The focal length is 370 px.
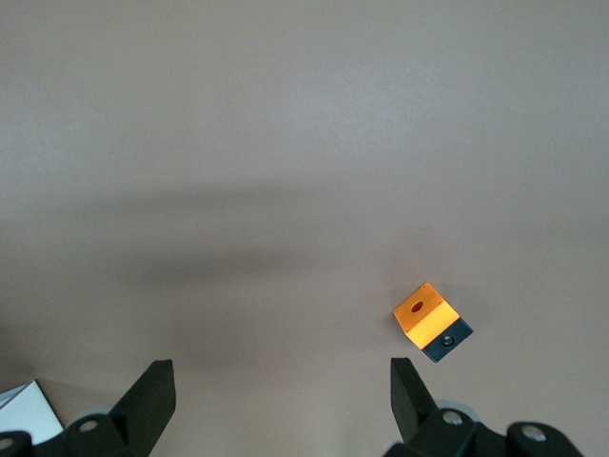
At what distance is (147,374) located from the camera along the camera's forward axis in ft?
0.511

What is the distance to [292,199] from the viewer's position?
1.751 ft

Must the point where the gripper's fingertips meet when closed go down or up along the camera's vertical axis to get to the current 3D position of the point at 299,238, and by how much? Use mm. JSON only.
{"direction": "up", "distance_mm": 47}

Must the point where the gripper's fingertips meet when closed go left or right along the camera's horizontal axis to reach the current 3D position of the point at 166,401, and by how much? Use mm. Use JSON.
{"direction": "left", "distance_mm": 45}

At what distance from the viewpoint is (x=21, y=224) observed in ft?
1.764

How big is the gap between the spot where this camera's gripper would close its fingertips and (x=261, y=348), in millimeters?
447

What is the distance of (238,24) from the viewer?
48.1 centimetres

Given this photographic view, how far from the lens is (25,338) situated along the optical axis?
577mm

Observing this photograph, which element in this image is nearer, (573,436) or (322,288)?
(322,288)

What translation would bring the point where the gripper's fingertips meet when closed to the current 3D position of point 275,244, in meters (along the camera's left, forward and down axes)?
(0.036, 0.384, -0.039)

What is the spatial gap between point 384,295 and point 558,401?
35.8 centimetres

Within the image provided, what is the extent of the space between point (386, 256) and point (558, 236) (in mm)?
260

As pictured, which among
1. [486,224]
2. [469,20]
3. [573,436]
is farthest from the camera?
[573,436]

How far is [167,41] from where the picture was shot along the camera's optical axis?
485 millimetres

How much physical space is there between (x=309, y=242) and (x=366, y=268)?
96mm

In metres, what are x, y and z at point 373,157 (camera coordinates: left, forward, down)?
(-0.094, 0.521, -0.102)

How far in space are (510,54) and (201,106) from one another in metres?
0.425

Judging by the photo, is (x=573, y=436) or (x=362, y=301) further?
(x=573, y=436)

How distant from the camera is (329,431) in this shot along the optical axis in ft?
2.048

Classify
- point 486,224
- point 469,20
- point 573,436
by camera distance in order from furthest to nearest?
point 573,436 → point 486,224 → point 469,20

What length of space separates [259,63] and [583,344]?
66.2 cm

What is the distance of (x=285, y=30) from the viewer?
0.483m

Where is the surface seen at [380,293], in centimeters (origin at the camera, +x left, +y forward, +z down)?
(-11.3, 56.7, 9.8)

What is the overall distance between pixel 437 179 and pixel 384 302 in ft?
0.658

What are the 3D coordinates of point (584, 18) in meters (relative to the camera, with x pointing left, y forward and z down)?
(-0.366, 0.483, -0.279)

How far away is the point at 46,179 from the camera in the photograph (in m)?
0.524
